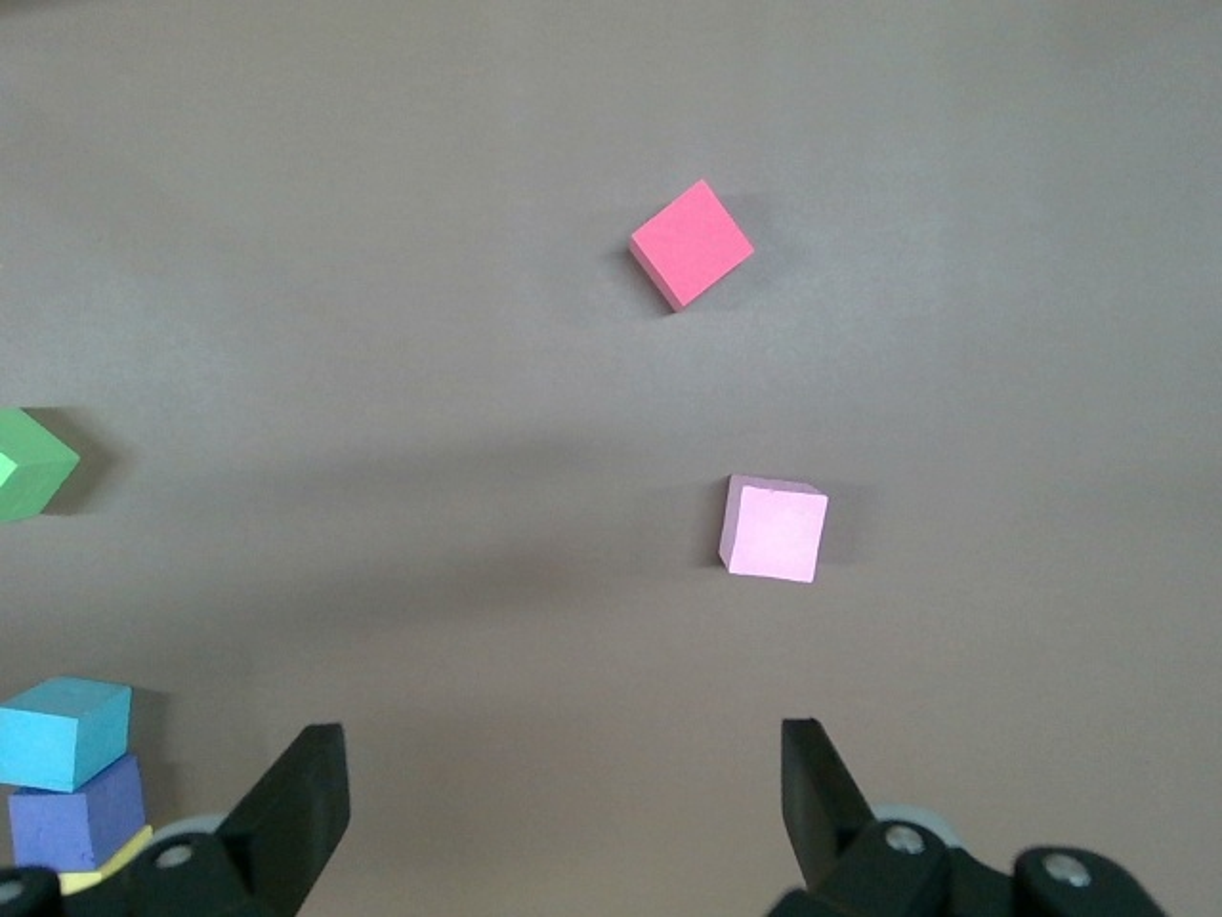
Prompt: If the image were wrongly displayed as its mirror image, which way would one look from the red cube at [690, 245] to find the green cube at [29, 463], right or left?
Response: Right

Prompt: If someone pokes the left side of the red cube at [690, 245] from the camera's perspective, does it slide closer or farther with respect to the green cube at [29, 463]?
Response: Farther

